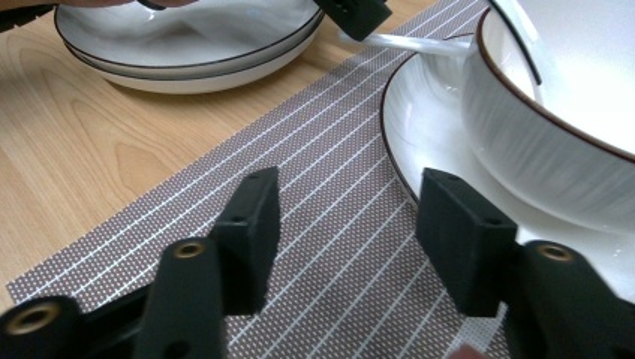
- Figure out the depth difference between the plate at column 427, row 127 and the closer placemat at column 322, row 247
- Just about 3.4 cm.
- Estimate depth: the spot at pixel column 208, row 141.
- The camera is 19.1 cm from the spot at pixel column 208, row 141.
- Could you estimate how far the spot at pixel column 432, row 192 is from the camera?
- Looks like 9.1 cm.
- What's the camera depth reading for the spot at pixel column 462, row 322?
- The spot at pixel column 462, row 322 sits about 13.1 cm away.
- Which is closer to where the photo was taken from, the spot at pixel column 466, row 29 or the spot at pixel column 521, row 87?
- Pretty sure it's the spot at pixel column 521, row 87.
- I need to know which of the spot at pixel column 384, row 304 and the spot at pixel column 466, row 171 is farther from the camera.
- The spot at pixel column 466, row 171, it's more distant.
